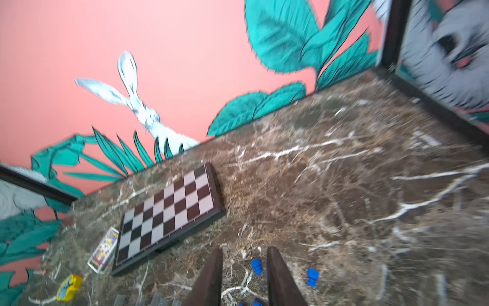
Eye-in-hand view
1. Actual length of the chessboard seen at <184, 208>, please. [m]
0.280 meters
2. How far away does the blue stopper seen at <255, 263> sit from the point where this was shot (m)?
0.287 meters
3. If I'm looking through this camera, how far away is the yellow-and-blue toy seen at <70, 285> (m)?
0.423 meters
